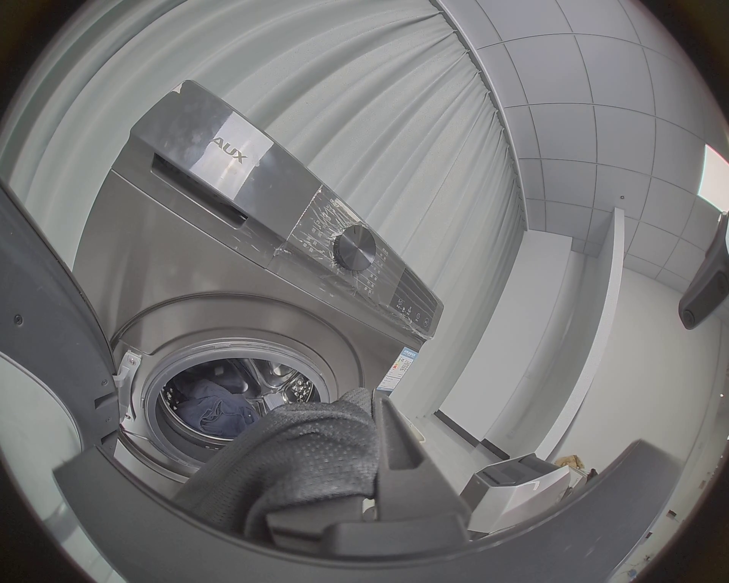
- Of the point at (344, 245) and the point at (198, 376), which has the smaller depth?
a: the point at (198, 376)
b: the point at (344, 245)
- b
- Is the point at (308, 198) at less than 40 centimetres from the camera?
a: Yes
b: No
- a
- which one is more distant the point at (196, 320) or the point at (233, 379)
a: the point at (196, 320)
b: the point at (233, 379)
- b
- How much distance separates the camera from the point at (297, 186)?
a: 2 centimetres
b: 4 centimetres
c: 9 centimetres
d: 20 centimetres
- d
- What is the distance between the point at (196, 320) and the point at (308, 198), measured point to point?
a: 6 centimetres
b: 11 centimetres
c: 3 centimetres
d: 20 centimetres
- d
